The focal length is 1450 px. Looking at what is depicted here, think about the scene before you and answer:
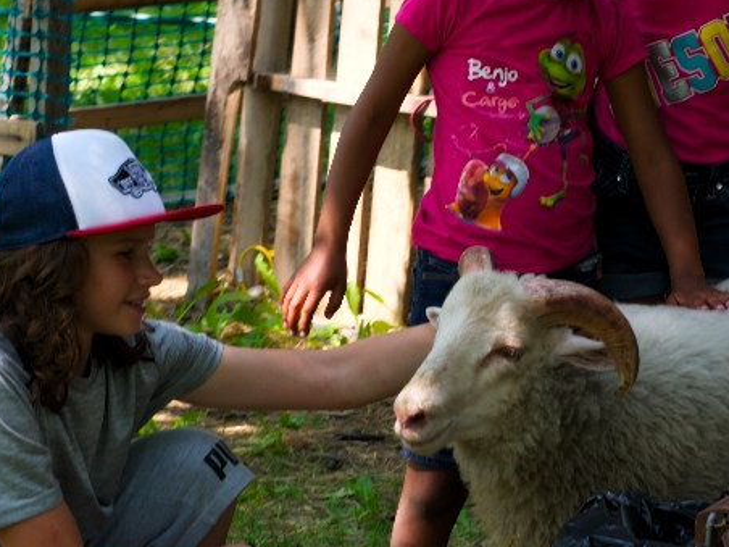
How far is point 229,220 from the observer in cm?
712

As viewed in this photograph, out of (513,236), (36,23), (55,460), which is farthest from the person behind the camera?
(36,23)

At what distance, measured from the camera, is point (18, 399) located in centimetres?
255

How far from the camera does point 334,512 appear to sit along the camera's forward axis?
4.57 metres

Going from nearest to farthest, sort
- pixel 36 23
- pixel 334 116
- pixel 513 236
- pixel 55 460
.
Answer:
pixel 55 460
pixel 513 236
pixel 36 23
pixel 334 116

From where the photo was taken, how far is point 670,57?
133 inches

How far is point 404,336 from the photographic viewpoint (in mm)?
3193

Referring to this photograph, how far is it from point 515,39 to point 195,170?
4.43m

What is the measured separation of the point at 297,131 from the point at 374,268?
0.67 meters

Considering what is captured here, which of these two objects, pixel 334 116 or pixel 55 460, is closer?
pixel 55 460

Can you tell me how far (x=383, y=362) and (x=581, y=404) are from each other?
470 mm

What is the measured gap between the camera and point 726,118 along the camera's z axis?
342 cm

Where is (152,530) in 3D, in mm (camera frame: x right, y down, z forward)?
(-426, 516, 2935)

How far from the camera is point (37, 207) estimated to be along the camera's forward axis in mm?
2609

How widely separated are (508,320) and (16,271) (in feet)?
3.49

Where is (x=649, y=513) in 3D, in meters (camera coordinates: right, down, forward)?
(0.54, 0.45, 2.72)

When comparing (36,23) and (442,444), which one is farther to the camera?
(36,23)

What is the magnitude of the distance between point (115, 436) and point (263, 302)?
3.18 metres

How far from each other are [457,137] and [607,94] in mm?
380

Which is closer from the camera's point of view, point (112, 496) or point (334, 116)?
point (112, 496)

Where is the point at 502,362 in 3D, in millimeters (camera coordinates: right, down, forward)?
(295, 190, 3108)

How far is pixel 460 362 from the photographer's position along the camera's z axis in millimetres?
3069

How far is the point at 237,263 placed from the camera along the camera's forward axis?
6.14m
